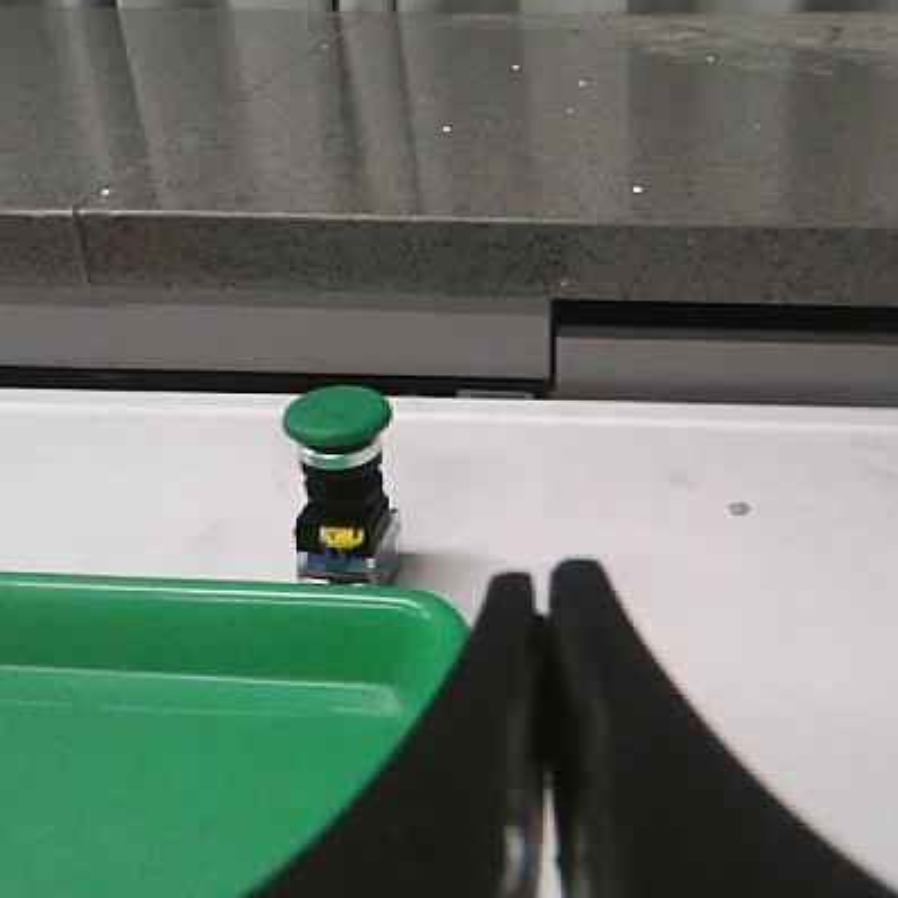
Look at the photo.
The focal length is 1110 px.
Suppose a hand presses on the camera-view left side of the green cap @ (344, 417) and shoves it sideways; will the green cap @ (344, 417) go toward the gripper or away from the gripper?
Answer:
toward the gripper
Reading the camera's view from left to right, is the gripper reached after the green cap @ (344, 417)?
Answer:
yes
